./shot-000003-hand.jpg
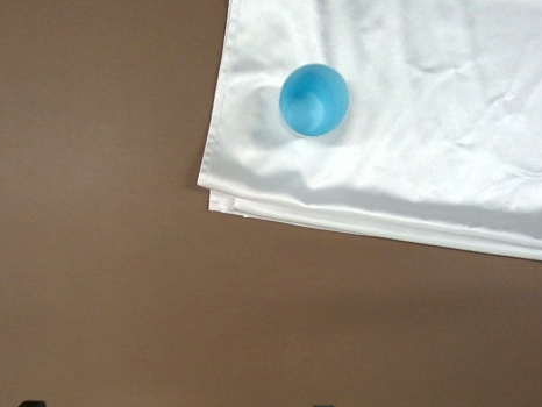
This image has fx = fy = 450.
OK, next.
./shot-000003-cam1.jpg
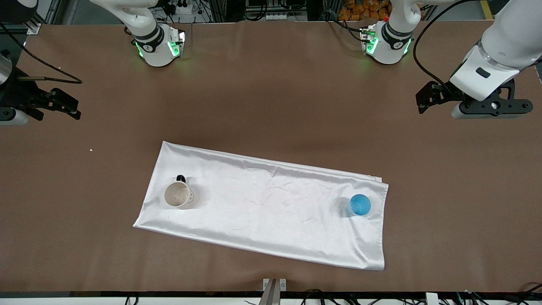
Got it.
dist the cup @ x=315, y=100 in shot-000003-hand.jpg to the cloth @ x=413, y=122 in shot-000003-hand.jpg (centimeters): 13.0
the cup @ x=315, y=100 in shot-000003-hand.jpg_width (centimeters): 7.9
